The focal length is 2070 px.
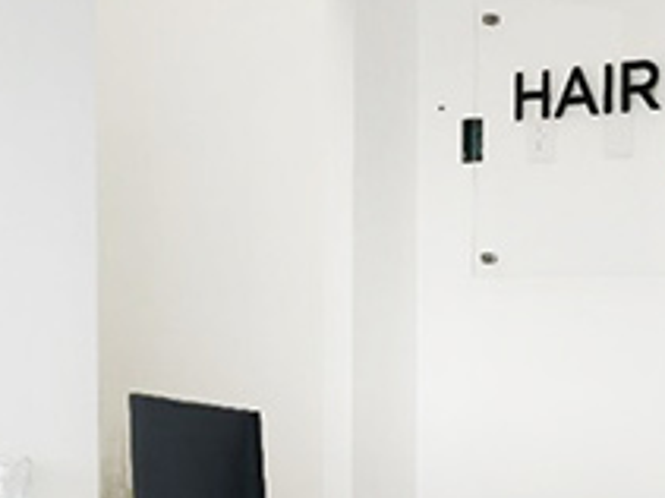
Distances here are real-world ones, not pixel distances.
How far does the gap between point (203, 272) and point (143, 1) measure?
84cm

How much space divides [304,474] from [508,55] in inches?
48.6

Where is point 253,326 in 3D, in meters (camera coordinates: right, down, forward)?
(-0.22, 0.22, 5.78)

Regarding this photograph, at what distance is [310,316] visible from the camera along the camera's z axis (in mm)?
5607

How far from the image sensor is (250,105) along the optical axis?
5.79 meters

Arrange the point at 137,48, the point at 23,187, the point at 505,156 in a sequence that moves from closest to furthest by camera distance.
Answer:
the point at 23,187 < the point at 505,156 < the point at 137,48

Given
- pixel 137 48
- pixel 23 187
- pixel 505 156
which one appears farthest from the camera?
pixel 137 48

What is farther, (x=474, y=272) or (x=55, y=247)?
(x=474, y=272)

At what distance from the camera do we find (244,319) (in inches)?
229

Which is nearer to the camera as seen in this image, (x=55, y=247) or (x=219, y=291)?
(x=55, y=247)

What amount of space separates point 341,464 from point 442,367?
0.38 meters

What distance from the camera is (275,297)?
226 inches

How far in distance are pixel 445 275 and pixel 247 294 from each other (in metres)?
0.75

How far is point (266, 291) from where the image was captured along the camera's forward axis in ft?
18.9

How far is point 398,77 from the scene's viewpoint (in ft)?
17.4

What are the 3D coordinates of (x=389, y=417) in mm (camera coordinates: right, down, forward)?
(144, 430, 5272)

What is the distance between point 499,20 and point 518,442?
105cm

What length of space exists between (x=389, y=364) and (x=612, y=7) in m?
1.06

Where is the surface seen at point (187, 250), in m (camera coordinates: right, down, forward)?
(-0.42, 0.00, 6.04)

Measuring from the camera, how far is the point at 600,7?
4.98 metres

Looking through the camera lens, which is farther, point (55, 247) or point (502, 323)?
point (502, 323)

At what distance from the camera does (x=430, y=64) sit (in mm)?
5334

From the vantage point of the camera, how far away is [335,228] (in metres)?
5.19
